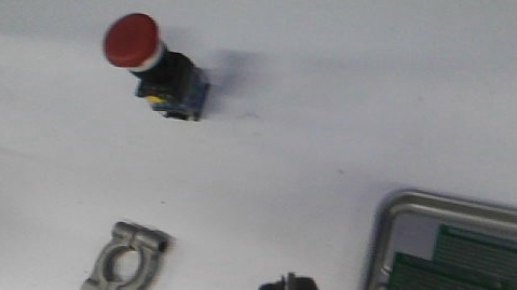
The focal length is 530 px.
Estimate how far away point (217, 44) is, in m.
0.407
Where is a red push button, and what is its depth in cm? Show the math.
Pixel: (132, 40)
Endpoints: (131, 14), (131, 67)
Size in the image = 67 - 14 = 53 px
Physical size ≈ 3.5 cm
Distance from the camera = focal length · physical size / size in the image = 530 · 3.5 / 53 = 35.0 cm
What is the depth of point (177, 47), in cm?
41.9
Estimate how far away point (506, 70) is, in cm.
32.8
